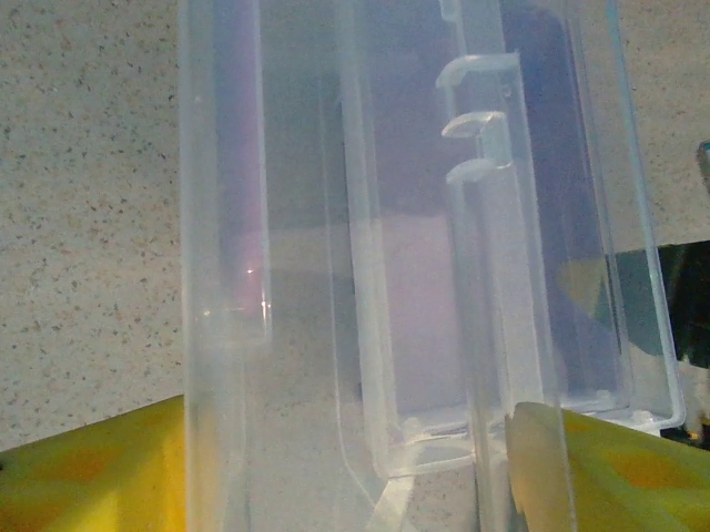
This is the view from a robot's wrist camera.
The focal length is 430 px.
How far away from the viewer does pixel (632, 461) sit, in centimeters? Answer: Approximately 6.9cm
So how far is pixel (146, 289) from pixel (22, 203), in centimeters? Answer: Approximately 8.3cm
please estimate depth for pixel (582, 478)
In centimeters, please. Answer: Approximately 6.3cm
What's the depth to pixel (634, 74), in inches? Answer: Approximately 16.1in
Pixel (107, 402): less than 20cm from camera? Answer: Nope
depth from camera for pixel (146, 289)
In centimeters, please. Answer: Approximately 25.4cm
